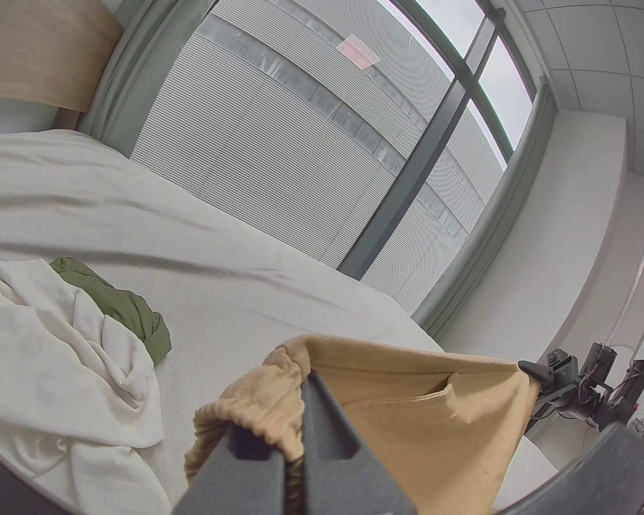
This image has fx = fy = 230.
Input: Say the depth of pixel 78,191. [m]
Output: 0.307
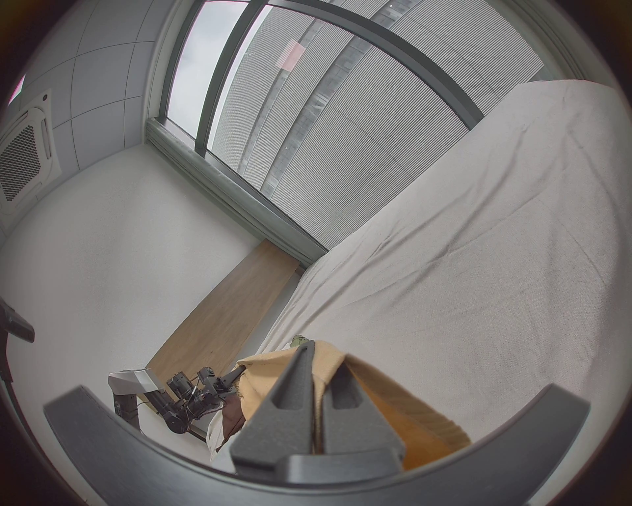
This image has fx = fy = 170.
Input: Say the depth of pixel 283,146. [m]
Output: 1.107
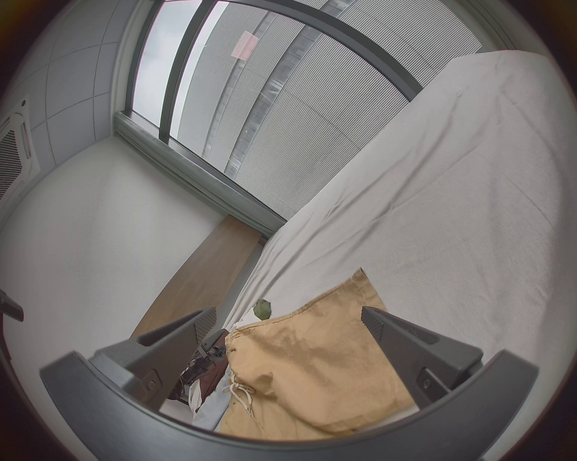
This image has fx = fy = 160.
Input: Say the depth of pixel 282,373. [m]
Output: 0.227
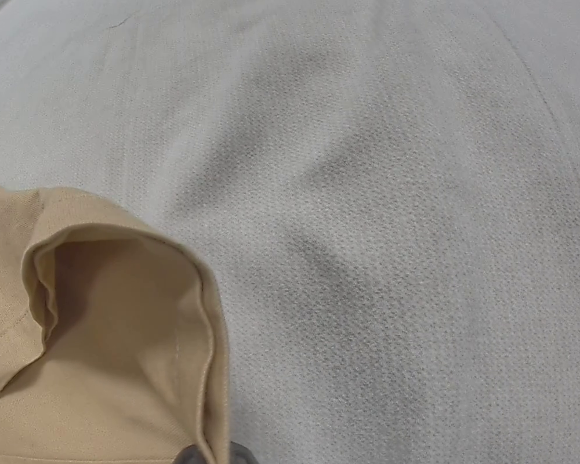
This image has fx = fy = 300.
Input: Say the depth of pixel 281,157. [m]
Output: 0.127
